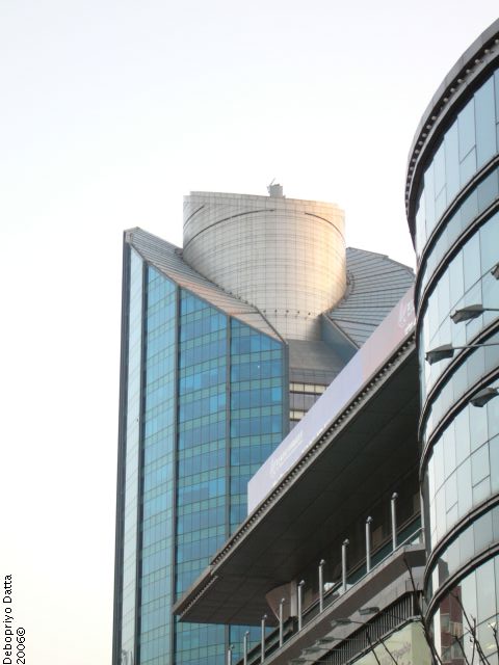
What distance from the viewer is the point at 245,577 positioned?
3132 inches

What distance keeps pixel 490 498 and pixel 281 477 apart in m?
27.5

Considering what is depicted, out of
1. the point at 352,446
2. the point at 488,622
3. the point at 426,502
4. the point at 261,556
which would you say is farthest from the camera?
the point at 261,556

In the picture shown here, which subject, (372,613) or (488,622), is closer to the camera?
(488,622)

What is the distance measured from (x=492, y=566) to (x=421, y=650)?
10.1 metres

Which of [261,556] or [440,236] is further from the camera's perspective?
[261,556]

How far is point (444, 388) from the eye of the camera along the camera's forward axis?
45.4m

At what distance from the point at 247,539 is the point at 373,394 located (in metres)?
19.8

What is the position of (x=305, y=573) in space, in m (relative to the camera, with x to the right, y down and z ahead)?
(2.92, 12.62, 77.38)

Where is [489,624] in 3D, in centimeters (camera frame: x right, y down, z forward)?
(649, 793, 4000)

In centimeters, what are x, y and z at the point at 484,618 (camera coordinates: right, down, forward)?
(642, 781, 4025)

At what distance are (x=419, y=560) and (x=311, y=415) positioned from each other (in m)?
15.2

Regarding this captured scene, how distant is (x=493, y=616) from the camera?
1566 inches

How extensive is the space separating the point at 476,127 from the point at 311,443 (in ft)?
72.3

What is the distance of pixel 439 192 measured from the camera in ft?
155

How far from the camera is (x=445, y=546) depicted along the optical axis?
44.1m

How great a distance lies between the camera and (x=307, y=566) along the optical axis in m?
76.8

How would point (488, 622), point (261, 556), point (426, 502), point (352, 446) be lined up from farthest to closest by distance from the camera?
point (261, 556)
point (352, 446)
point (426, 502)
point (488, 622)

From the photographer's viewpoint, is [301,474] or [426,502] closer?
[426,502]

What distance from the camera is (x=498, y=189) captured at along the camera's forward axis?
140 feet

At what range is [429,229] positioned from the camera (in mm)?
47969

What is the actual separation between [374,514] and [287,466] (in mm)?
5699

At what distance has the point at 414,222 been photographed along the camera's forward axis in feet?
169
